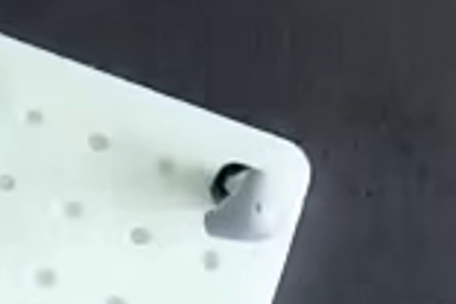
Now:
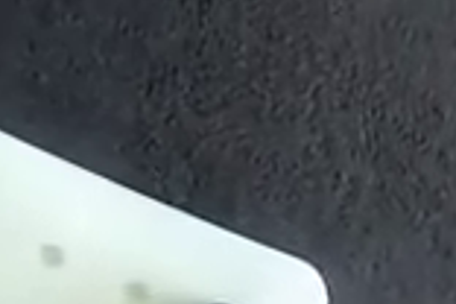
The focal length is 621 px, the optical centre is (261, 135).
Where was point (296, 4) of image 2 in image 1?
out of view
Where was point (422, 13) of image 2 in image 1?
out of view
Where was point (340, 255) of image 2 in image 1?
[319, 143]
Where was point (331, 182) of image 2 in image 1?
[306, 91]
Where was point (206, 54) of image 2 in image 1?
[208, 2]
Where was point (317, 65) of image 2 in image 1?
[291, 9]
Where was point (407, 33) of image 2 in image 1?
out of view
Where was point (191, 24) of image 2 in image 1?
out of view
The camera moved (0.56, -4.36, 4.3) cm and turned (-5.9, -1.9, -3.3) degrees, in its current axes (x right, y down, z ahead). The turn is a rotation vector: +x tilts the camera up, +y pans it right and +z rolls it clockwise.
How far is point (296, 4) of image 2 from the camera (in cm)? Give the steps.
Match in image 1: out of view, so can't triangulate
Estimated depth ~ 15.3 cm
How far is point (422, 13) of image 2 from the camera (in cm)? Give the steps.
Match in image 1: out of view, so can't triangulate
Estimated depth ~ 16.0 cm
